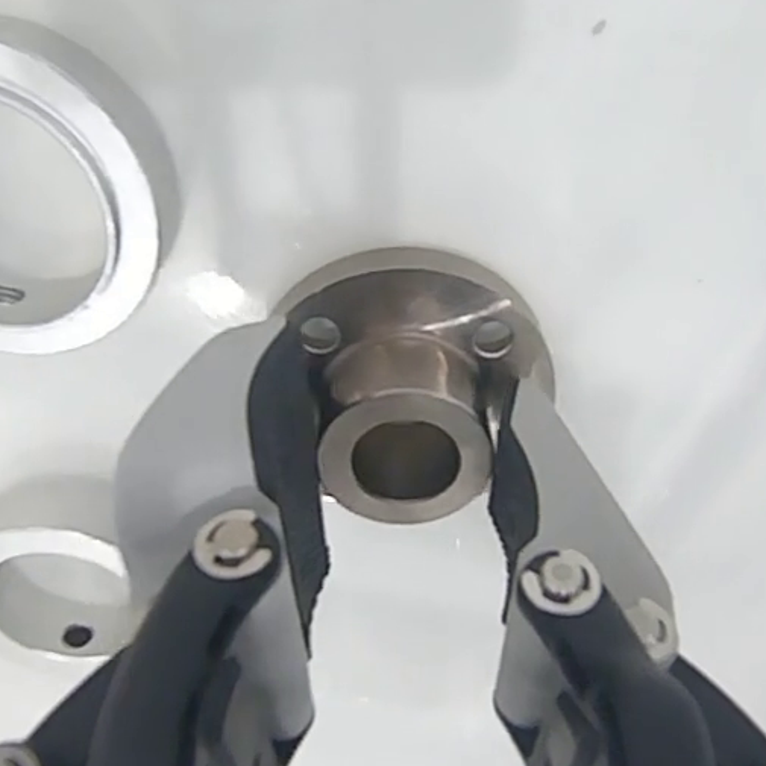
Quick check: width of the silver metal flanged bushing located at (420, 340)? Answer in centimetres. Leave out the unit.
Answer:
4.1
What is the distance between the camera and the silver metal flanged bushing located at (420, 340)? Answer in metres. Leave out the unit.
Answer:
0.125
